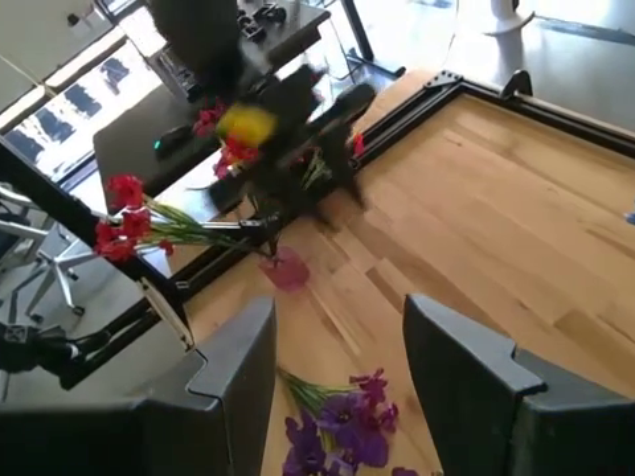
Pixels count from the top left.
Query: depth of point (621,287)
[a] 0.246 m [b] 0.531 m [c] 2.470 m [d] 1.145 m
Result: b
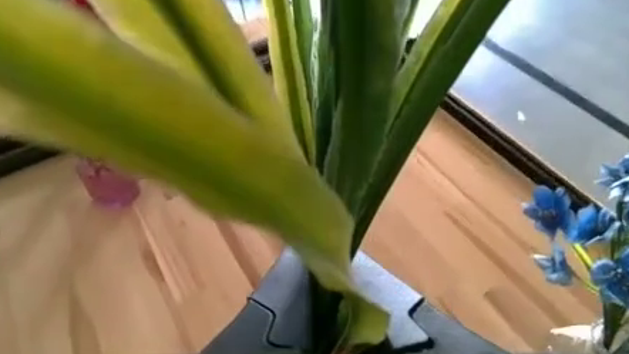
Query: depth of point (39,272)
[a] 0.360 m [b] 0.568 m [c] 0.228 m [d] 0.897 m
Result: b
